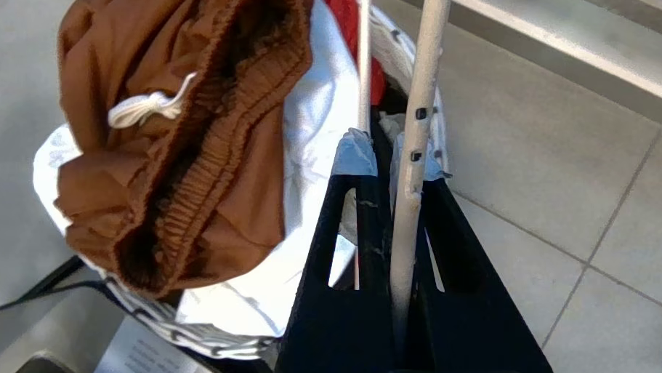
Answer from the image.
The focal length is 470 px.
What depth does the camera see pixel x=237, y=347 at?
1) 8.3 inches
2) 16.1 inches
2
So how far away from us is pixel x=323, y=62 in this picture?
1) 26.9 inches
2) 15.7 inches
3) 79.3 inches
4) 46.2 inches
2
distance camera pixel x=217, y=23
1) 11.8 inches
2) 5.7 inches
1
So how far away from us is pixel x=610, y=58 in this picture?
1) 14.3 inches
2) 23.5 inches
2
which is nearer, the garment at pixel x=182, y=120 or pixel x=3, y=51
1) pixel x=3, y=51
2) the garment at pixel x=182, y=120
2
